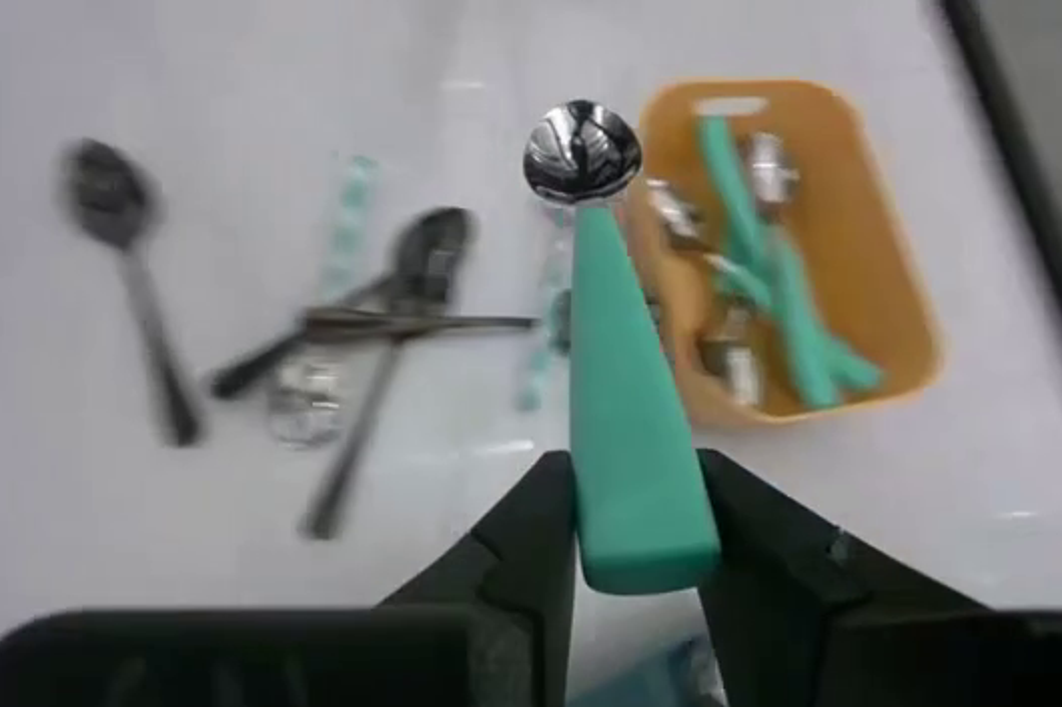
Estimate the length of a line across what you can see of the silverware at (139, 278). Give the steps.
Real size ~ 17.1 cm
Edge pixels: (88, 141), (199, 437)
Apparent size = sqrt((199 - 88)**2 + (437 - 141)**2) = 316 px
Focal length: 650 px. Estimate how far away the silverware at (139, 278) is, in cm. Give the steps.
Depth = focal length * real size / apparent size = 650 * 17.1 / 316 = 35.2 cm
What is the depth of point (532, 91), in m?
0.448
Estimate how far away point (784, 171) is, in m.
0.426
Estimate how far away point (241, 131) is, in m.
0.389
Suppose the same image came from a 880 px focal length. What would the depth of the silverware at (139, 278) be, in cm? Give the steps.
Depth = focal length * real size / apparent size = 880 * 17.1 / 316 = 47.6 cm
